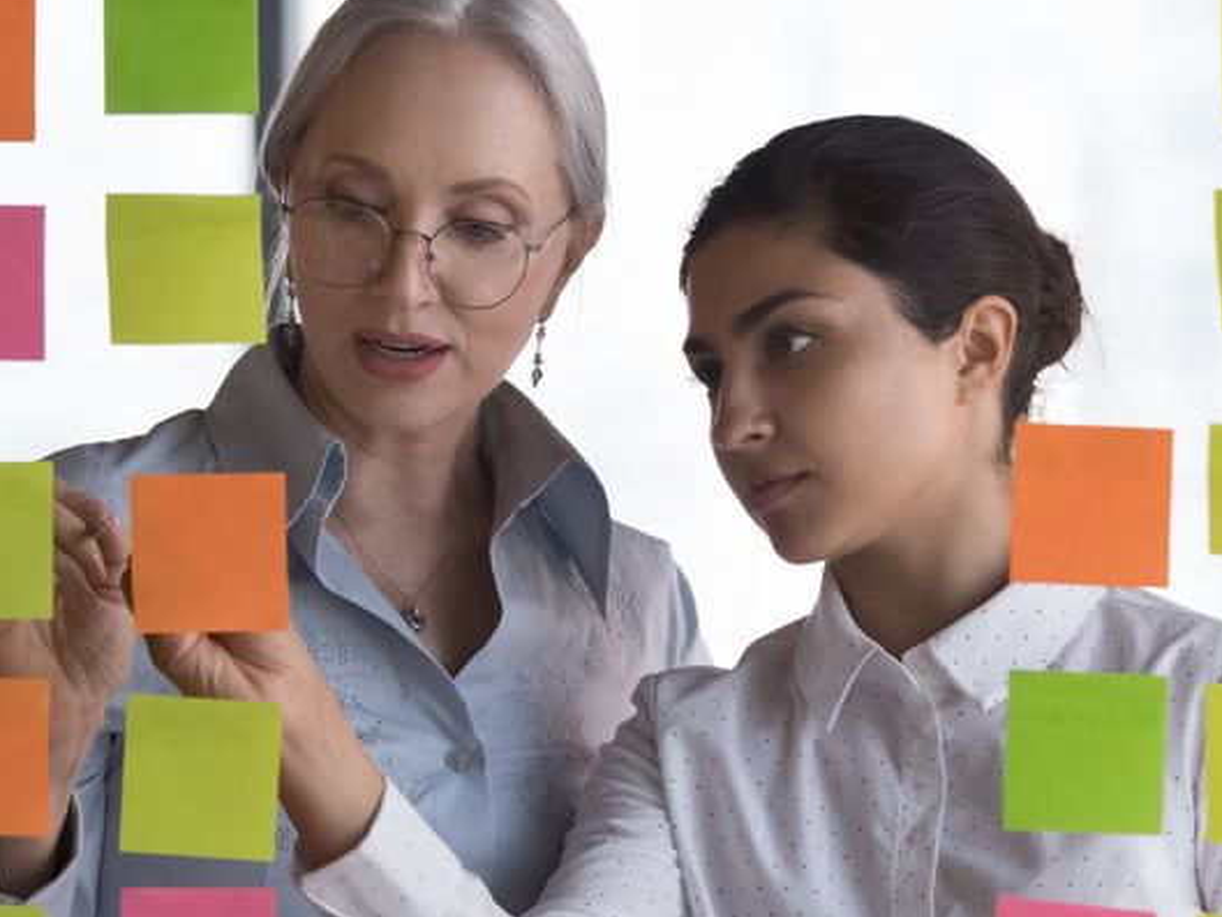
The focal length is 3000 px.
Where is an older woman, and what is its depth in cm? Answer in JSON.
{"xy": [458, 719], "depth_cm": 159.9}
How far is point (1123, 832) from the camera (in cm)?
149.4
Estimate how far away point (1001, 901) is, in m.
1.49
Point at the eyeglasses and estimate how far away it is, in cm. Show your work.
Location: (444, 250)
Edge pixels: (287, 234), (532, 264)
Apparent span = √((532 − 287)² + (264 − 234)²) = 247 px
Real span ≈ 12.8 cm
Distance from the camera = focal length × real span / apparent span = 3000 × 12.8 / 247 = 155.5 cm
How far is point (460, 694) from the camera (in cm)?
160.1
